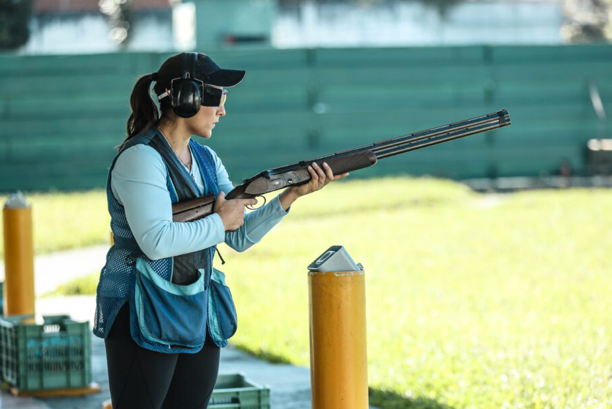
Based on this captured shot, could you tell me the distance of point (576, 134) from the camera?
138ft

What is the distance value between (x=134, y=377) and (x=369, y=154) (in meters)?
1.81

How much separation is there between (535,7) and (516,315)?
61.6 metres

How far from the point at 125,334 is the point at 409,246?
17907 mm

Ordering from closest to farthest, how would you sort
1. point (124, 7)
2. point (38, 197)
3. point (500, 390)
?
point (500, 390) < point (38, 197) < point (124, 7)

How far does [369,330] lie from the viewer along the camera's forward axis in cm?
1572

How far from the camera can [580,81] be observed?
4219cm

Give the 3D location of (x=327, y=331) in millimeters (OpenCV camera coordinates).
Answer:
(83, 490, 7069)

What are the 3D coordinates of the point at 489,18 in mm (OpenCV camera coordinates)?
(7787, -7872, 77585)

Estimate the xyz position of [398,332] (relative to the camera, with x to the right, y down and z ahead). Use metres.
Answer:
(0.78, 1.07, 15.36)

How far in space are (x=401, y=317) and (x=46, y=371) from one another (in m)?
4.55

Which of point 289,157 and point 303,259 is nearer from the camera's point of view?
point 303,259

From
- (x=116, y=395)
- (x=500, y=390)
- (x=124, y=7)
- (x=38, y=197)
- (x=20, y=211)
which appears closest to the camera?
(x=116, y=395)

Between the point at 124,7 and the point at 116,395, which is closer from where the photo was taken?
the point at 116,395

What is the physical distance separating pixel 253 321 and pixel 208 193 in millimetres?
9876

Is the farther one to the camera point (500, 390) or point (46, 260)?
point (46, 260)

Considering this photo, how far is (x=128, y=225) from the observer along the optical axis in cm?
657

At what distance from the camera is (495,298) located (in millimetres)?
17496

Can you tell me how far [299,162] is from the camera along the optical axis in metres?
7.55

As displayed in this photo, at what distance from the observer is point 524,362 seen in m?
12.8

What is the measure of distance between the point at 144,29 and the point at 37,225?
4703 cm

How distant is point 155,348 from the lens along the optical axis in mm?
6432

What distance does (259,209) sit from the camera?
7.35 m
